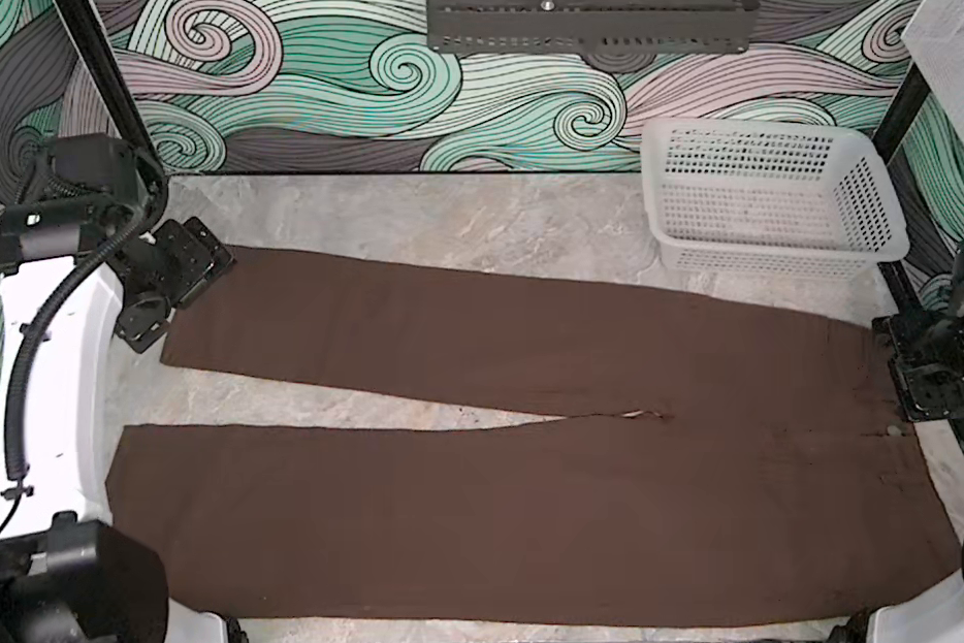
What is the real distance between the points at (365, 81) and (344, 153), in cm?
14.5
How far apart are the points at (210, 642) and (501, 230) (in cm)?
69.9
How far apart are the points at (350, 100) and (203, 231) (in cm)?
51.7
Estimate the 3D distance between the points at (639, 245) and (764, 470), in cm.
38.1
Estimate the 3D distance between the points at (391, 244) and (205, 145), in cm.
36.9
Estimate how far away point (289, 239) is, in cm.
116.8
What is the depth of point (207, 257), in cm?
69.6
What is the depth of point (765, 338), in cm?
104.2
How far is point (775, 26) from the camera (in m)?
1.087
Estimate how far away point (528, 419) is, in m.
0.962
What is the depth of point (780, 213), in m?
1.193
